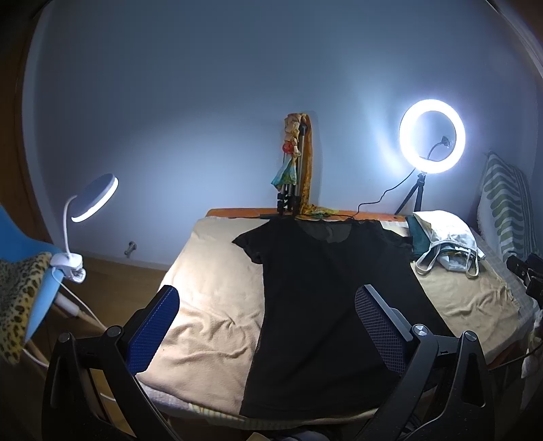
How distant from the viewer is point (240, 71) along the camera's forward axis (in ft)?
1.651

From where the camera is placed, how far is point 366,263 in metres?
0.449

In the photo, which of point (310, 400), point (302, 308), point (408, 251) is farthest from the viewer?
point (408, 251)

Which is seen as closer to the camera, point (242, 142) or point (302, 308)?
point (302, 308)

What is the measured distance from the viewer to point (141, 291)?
82.3cm

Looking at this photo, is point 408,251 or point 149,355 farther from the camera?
point 408,251

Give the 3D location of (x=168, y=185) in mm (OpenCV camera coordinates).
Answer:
(-377, -154, 720)

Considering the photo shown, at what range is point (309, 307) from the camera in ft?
1.169

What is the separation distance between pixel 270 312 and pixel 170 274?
0.824 ft

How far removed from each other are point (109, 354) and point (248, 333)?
307 mm

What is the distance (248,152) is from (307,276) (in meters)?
0.427

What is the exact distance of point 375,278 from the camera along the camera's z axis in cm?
40.6

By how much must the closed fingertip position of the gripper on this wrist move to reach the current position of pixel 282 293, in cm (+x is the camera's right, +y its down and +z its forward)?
(2.9, 9.5, 25.8)

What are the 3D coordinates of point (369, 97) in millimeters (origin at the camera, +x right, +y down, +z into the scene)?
(310, -395, 499)

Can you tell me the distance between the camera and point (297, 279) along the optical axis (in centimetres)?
41.9

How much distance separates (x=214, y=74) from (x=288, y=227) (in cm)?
52.8

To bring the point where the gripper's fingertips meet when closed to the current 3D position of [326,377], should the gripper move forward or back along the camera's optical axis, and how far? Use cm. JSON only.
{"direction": "forward", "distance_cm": 11.0}

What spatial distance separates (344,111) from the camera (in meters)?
0.541

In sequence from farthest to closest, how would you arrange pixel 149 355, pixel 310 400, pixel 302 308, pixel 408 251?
pixel 408 251, pixel 302 308, pixel 310 400, pixel 149 355

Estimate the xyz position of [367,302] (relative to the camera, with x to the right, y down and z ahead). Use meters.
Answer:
(0.051, 0.039, 0.093)

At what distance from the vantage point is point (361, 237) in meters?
0.532

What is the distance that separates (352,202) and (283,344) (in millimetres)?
551

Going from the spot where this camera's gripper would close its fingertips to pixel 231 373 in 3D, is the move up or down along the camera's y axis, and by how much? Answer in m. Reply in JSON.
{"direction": "down", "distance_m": 0.188}

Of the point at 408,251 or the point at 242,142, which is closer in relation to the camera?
the point at 408,251

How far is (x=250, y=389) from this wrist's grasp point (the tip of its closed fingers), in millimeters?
223

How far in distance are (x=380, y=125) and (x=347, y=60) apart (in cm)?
23.2

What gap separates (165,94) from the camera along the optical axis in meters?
0.543
